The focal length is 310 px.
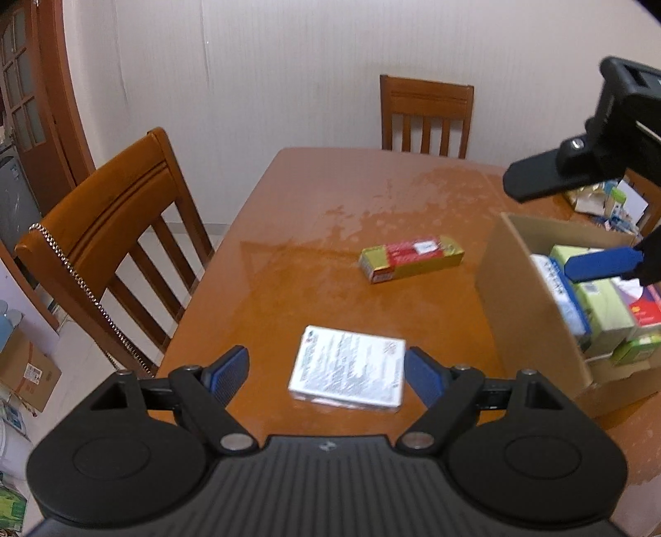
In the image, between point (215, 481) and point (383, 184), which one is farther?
point (383, 184)

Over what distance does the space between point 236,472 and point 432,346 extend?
283mm

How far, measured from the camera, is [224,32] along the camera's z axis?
2.914 ft

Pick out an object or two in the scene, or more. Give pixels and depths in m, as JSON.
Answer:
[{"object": "cardboard box", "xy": [521, 289], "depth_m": 0.250}, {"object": "worktop", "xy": [314, 231], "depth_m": 0.438}, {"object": "white flat box", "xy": [348, 368], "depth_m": 0.261}, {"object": "wooden chair", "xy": [112, 231], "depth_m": 0.403}]

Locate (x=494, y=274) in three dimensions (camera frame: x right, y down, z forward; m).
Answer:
(0.187, -0.002, 0.306)

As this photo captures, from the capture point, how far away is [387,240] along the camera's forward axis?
1.388 ft

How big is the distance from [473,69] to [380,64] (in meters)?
0.372

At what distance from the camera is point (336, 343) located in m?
0.279

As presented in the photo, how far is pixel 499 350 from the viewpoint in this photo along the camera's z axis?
0.285 meters

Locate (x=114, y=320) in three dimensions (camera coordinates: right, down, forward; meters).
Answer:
(-1.006, 0.208, 1.185)

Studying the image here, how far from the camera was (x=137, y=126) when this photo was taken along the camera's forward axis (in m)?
1.197

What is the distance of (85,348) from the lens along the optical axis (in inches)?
42.49

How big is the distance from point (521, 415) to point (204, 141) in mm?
1499

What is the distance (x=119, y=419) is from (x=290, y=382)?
22.6 cm

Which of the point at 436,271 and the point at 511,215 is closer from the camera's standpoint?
the point at 511,215

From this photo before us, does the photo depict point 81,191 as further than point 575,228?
Yes

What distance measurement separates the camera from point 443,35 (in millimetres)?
819

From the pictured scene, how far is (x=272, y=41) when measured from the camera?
91.8 cm
